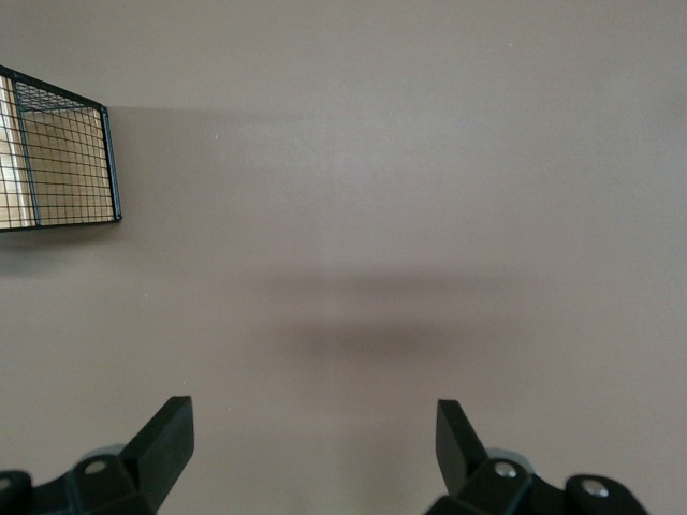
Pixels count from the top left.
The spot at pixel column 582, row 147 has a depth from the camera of 53 cm.
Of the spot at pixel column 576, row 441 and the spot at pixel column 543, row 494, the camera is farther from the spot at pixel column 576, row 441.
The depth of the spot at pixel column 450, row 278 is 56 cm.
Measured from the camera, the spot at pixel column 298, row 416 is 60 cm away.
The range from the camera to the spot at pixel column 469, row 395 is 59 cm.
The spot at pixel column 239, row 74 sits 54 cm from the camera.
